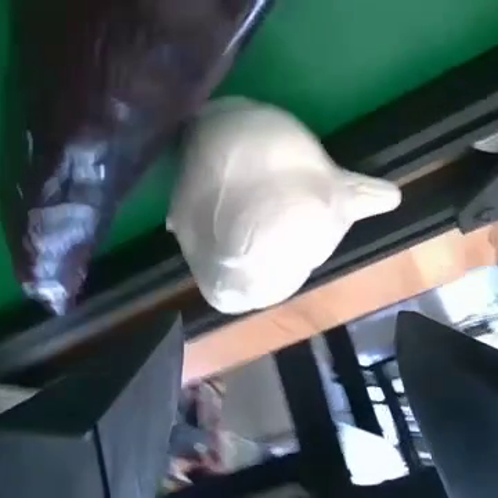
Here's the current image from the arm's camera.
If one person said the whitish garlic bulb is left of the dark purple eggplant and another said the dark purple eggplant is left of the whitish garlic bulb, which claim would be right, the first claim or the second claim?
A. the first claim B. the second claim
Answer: B
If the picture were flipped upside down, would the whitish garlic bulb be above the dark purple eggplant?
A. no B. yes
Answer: B
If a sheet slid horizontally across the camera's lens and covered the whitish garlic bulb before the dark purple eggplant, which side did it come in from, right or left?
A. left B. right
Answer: B
